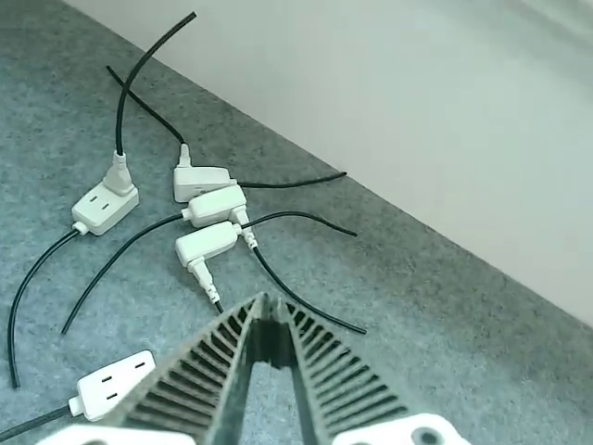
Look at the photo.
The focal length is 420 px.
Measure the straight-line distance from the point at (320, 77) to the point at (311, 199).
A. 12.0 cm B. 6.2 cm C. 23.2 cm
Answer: A. 12.0 cm
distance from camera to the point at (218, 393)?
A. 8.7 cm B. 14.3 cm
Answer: A. 8.7 cm
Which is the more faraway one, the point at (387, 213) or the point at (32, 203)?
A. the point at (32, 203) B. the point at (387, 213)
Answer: B. the point at (387, 213)
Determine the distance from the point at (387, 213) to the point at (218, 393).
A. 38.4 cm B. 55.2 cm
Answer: A. 38.4 cm
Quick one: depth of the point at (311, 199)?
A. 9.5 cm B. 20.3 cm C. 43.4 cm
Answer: C. 43.4 cm
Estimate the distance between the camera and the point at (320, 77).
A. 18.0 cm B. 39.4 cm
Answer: B. 39.4 cm
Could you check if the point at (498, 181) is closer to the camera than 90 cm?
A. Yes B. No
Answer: A. Yes
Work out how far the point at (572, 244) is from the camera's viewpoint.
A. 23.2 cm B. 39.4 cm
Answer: B. 39.4 cm
